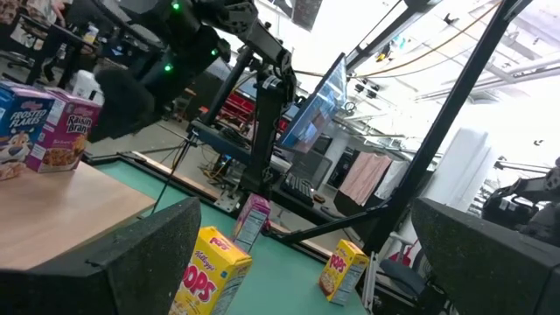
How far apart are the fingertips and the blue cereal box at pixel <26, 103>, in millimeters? 421 mm
